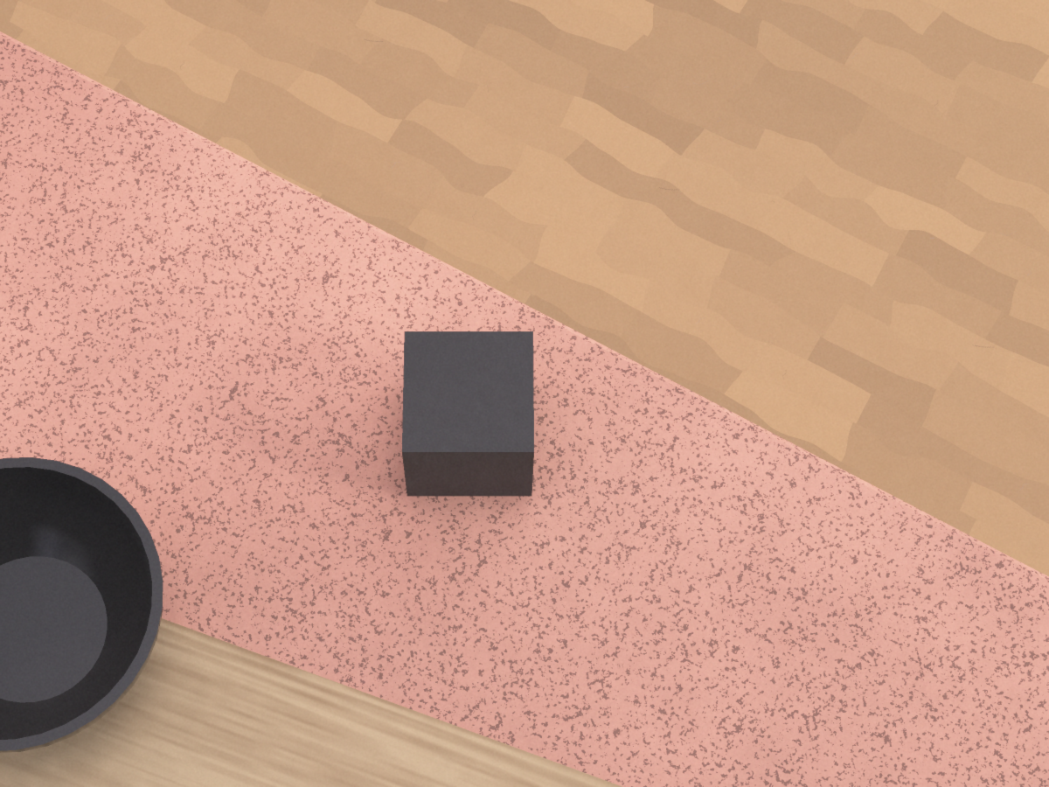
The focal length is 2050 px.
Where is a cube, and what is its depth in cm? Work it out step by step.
Position in the image: (468, 414)
Endpoints: (468, 331), (468, 496)
Size in pixels = 496 - 331 = 165 px
Real size ≈ 5.1 cm
Depth = focal length × real size / size in pixels = 2050 × 5.1 / 165 = 63.4 cm
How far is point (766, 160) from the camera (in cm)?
164.3
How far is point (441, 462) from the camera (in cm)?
59.0
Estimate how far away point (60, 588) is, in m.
0.599
